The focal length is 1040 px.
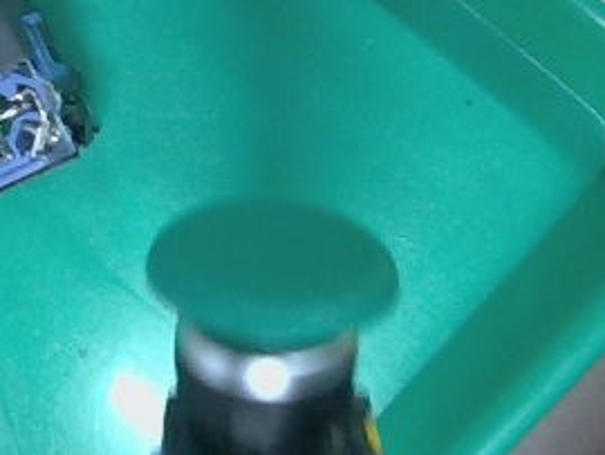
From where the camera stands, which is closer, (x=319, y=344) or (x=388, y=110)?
(x=319, y=344)

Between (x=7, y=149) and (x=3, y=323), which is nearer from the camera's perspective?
(x=7, y=149)

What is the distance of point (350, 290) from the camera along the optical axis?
0.655ft

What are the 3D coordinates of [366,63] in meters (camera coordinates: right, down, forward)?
(0.015, -0.039, 0.250)

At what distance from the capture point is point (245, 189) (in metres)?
0.26

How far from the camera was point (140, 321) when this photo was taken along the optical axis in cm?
26.7

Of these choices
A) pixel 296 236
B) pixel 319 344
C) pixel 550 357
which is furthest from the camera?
pixel 550 357

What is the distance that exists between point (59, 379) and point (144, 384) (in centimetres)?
2.3

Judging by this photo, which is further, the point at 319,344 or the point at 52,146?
the point at 52,146

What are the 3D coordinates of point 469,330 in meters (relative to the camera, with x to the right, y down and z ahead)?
(0.041, 0.025, 0.265)

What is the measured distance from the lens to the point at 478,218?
25.9cm

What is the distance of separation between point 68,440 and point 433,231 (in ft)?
0.36

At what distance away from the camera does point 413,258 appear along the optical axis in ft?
0.86

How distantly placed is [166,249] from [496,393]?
0.288 ft

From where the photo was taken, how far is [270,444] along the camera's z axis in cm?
18.8

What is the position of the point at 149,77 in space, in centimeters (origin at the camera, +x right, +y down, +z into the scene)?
(-3.7, -3.7, 25.1)

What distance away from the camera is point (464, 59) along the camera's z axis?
0.817 feet

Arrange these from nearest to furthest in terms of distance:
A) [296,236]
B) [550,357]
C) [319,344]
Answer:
[319,344] < [296,236] < [550,357]

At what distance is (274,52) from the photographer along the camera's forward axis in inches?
9.83

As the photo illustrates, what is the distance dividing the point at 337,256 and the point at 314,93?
5.7cm

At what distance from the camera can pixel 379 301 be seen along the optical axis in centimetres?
20.4

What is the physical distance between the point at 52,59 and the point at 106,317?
0.07 m
